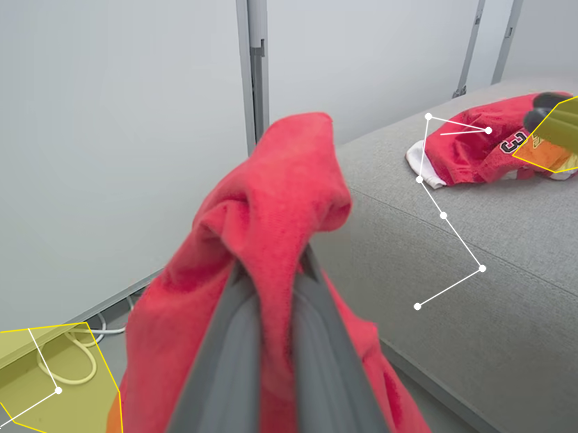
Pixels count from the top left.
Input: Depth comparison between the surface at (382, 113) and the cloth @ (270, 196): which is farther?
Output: the surface at (382, 113)
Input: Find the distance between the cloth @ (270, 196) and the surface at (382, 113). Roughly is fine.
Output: 1.13 m
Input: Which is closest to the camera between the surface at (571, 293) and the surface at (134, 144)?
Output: the surface at (571, 293)
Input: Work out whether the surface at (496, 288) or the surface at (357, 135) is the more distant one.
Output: the surface at (357, 135)
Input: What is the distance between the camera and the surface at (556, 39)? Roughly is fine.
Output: 1.12 m
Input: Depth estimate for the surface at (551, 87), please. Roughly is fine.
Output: 0.88 m
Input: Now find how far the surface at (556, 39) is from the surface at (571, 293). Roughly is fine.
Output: 1.21 m
